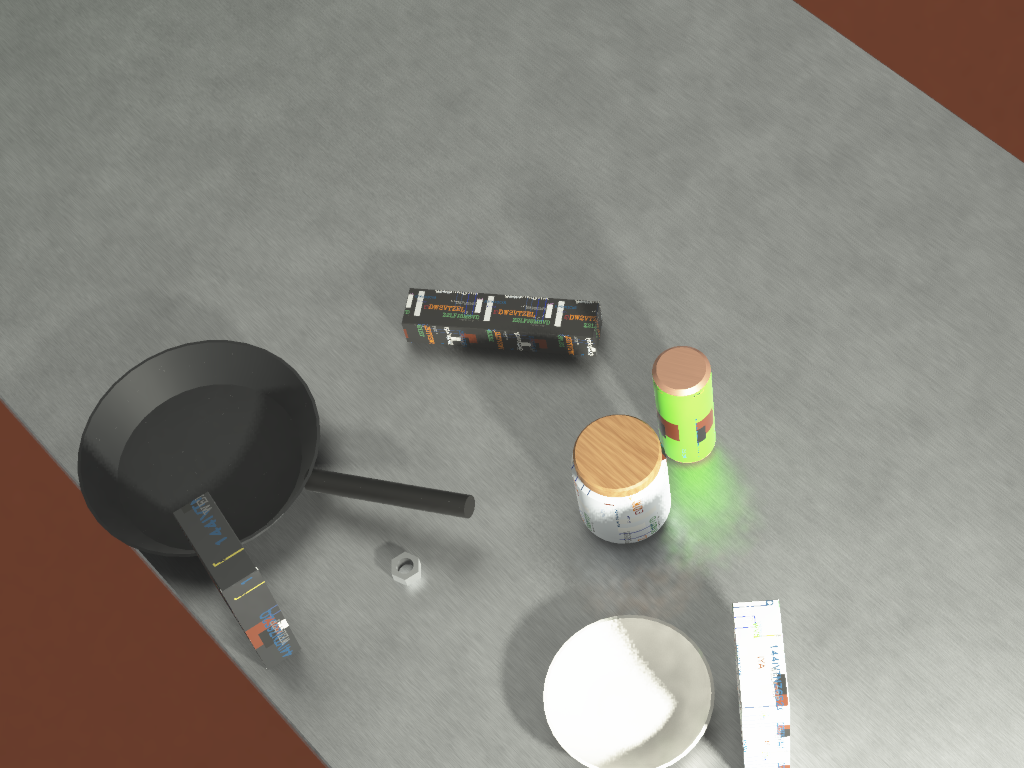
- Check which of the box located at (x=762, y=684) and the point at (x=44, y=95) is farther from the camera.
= point at (x=44, y=95)
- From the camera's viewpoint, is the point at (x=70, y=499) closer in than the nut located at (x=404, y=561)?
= no
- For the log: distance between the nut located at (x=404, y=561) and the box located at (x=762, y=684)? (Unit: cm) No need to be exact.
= 42
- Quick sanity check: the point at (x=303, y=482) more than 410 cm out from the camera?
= no
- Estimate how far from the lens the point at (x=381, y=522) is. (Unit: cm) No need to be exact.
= 185
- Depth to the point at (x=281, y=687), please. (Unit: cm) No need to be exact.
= 177
